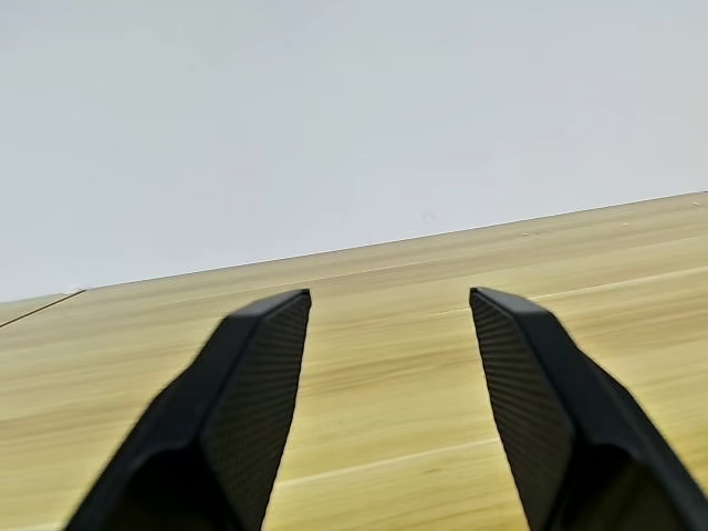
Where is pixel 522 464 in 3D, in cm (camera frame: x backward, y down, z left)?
(-6.9, 3.8, -3.3)

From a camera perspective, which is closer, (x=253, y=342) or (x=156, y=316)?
(x=253, y=342)

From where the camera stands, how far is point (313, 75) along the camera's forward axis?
0.535 m

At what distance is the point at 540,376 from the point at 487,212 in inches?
24.90

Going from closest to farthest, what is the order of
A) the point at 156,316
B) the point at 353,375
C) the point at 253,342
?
the point at 253,342 < the point at 353,375 < the point at 156,316

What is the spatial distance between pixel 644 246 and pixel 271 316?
574mm

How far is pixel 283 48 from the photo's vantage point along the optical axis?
0.520m

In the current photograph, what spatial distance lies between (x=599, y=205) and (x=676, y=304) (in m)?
0.424

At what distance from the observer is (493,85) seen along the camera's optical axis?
1.835 ft

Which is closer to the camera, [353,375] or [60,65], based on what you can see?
[353,375]

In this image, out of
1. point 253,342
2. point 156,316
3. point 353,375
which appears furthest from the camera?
point 156,316

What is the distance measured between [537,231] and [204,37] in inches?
24.67

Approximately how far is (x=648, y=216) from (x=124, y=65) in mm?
900

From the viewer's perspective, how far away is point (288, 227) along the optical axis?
0.606m

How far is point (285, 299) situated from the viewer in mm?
84

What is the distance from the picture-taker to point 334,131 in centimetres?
56.3

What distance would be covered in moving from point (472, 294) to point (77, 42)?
27.80 inches

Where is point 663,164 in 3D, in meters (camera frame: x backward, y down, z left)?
(-0.634, -0.225, -0.574)

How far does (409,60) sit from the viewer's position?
1.767 ft

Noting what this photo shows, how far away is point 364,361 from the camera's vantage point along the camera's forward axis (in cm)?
29.5

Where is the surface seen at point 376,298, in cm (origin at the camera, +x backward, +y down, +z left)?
(-42.5, 2.0, -1.8)

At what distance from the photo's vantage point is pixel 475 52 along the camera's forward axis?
1.777 feet
